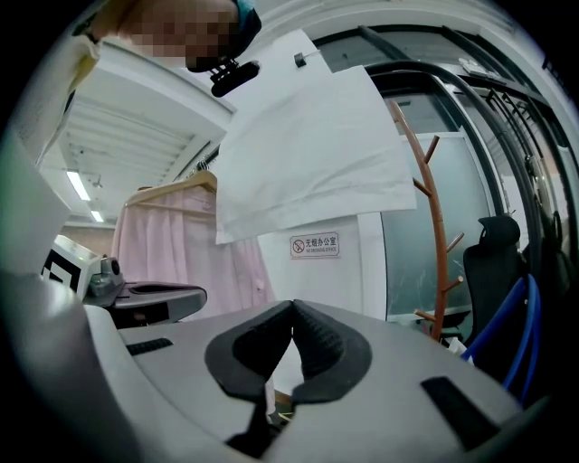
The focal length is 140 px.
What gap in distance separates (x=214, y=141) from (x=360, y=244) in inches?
64.92

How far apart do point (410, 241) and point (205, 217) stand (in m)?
1.060

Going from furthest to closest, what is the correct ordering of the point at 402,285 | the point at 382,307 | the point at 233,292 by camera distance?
1. the point at 402,285
2. the point at 382,307
3. the point at 233,292

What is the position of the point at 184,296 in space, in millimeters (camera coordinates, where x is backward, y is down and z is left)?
(-124, 72, 127)

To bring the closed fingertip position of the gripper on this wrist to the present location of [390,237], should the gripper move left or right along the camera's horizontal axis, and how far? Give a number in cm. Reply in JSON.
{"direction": "right", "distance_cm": 61.7}

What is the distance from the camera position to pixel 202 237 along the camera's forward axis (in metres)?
0.366

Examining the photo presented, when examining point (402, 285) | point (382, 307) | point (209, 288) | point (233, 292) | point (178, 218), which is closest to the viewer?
point (178, 218)

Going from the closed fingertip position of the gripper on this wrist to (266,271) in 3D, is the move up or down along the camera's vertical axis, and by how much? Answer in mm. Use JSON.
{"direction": "down", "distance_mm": 112}

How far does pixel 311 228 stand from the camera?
2.129 ft

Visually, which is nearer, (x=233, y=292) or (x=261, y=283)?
(x=233, y=292)

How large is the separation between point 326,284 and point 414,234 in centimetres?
65.3

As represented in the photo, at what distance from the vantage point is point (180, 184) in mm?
319

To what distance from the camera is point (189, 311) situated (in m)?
0.127

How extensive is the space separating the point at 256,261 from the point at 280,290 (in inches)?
11.31

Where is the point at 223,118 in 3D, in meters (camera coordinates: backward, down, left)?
(-1.039, -1.142, 0.702)

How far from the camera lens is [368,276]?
51.8 cm

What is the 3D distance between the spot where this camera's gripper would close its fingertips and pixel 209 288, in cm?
35.9

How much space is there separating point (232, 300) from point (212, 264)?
0.454 feet

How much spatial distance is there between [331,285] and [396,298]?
1.779 ft

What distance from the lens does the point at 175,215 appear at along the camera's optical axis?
30.0 centimetres

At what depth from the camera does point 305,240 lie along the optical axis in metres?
0.664

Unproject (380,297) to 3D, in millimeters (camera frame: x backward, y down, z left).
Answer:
(-487, 266, -359)

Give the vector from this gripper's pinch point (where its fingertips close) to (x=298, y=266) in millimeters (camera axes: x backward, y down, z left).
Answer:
(-567, 112, -30)

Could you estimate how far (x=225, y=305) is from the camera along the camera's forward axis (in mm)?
380

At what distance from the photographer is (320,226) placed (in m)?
0.628

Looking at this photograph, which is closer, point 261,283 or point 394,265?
point 261,283

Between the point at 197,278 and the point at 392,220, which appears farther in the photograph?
the point at 392,220
